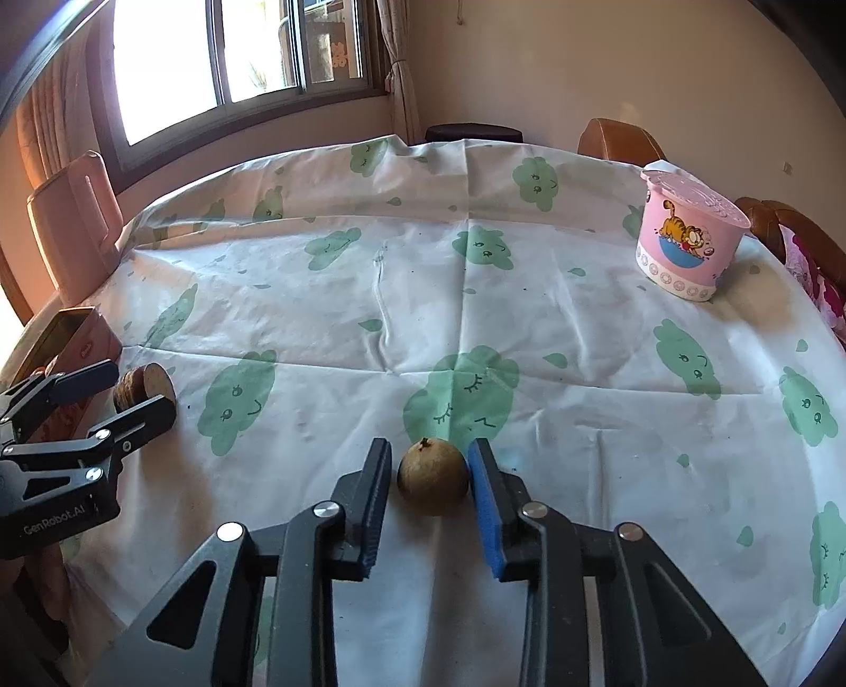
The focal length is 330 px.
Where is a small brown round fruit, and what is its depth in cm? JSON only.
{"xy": [433, 478], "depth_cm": 10.2}
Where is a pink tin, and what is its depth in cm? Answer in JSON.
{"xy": [680, 249], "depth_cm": 17.6}
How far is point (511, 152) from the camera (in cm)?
27.1
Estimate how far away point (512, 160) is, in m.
0.268
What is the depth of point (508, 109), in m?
1.662
